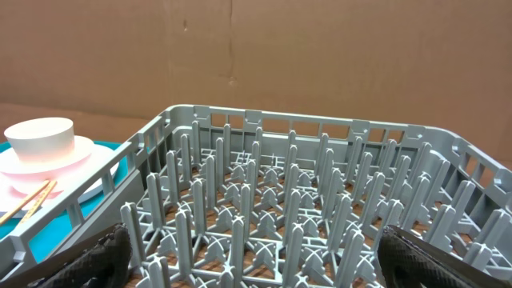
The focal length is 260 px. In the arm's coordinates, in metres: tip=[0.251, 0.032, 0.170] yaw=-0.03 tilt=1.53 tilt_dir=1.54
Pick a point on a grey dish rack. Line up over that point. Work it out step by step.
Grey dish rack: at (304, 184)
Where the gripper would land: below the image
Gap right in the image ≈ 0.096 m
Gap up in the image ≈ 0.299 m
Image right, in the arm's axes = (cos(yaw), sin(yaw)) = (cos(-0.03), sin(-0.03)) = (1.000, -0.030)
Image up, in the arm's axes = (-sin(yaw), cos(yaw)) = (0.030, 1.000)
Move = gap right × image right + gap up × image up = 0.096 × (1.000, -0.030) + 0.299 × (0.030, 1.000) = (0.105, 0.296) m
Target = tip + move = (0.251, 0.032) + (0.105, 0.296) = (0.356, 0.328) m
Length of the move = √(0.105² + 0.296²) = 0.314 m
Lined up to begin with (within 0.02 m)? 0.314 ≥ 0.02, so no
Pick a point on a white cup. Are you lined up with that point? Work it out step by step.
White cup: at (40, 136)
Where the gripper would land: below the image
Gap right in the image ≈ -0.282 m
Gap up in the image ≈ 0.241 m
Image right, in the arm's axes = (cos(yaw), sin(yaw)) = (cos(-0.03), sin(-0.03)) = (1.000, -0.030)
Image up, in the arm's axes = (-sin(yaw), cos(yaw)) = (0.030, 1.000)
Move = gap right × image right + gap up × image up = -0.282 × (1.000, -0.030) + 0.241 × (0.030, 1.000) = (-0.275, 0.249) m
Target = tip + move = (0.251, 0.032) + (-0.275, 0.249) = (-0.024, 0.281) m
Length of the move = √((-0.275)² + 0.249²) = 0.371 m
Lined up (within 0.02 m)? 0.371 ≥ 0.02, so no
